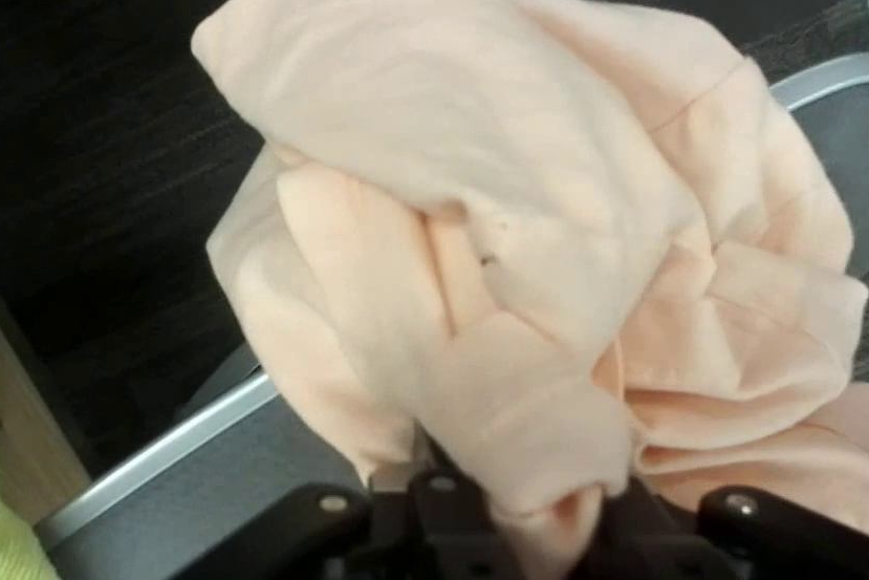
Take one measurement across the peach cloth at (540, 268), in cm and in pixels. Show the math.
Actual size ≈ 14.1 cm
Opposite edges: (230, 300), (851, 237)
Size in the image = √((851 - 230)² + (300 - 237)²) = 624 px
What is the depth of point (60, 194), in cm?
123.5
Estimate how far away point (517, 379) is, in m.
0.139
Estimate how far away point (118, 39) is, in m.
1.168
